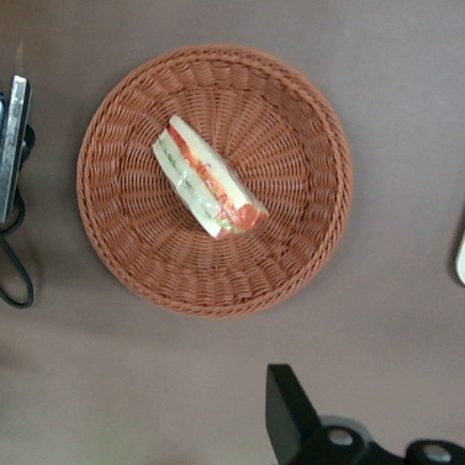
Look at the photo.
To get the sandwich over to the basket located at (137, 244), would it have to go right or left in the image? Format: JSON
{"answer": "left"}
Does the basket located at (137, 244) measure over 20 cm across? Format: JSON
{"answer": true}
